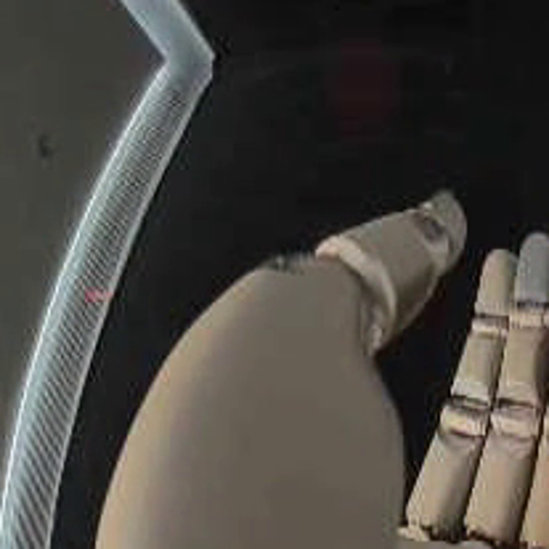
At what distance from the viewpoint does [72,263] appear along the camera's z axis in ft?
4.659

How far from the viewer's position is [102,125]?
5.144ft

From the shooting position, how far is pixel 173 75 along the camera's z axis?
177.1 centimetres

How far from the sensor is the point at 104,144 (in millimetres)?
1568

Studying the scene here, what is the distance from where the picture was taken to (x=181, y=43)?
1817 mm

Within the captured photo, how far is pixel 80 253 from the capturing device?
144.0 cm

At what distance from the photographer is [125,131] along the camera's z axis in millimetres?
1634

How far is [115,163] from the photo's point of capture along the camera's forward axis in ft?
5.133

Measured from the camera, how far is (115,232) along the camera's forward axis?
1526 mm
